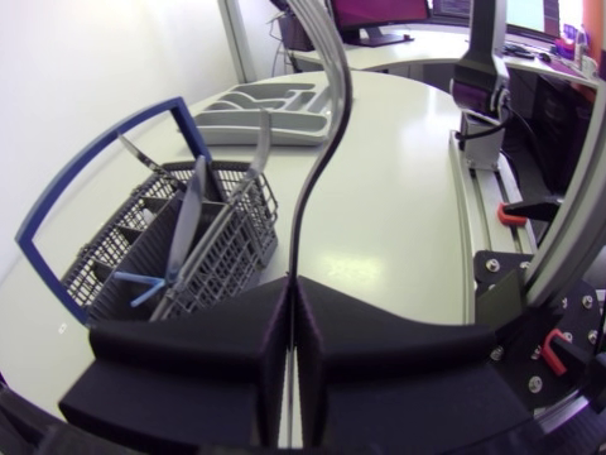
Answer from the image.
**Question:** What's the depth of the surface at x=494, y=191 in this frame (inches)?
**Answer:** The surface at x=494, y=191 sits about 12.3 in away.

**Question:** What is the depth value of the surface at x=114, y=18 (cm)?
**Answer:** It's about 57.1 cm away.

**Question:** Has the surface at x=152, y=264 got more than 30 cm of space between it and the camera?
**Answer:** Nope.

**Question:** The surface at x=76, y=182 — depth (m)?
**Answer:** Depth: 0.616 m.

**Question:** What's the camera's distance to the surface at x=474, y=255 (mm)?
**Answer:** I'd estimate 257 mm.

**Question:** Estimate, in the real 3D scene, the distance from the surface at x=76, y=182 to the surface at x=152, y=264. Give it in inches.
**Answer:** Around 24.7 in, point to point.

